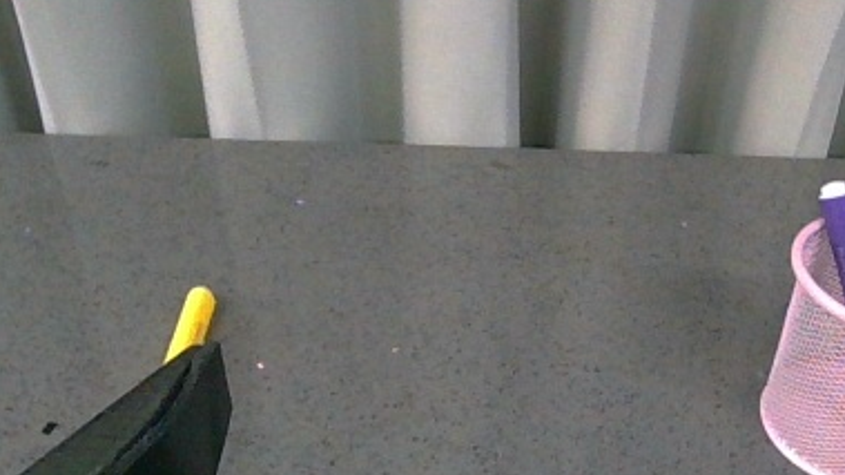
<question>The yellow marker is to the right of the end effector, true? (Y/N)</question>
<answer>N</answer>
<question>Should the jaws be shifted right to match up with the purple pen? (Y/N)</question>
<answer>Y</answer>
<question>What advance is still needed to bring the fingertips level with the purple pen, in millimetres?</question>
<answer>approx. 258 mm</answer>
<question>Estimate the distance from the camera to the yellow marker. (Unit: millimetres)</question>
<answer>approx. 472 mm</answer>
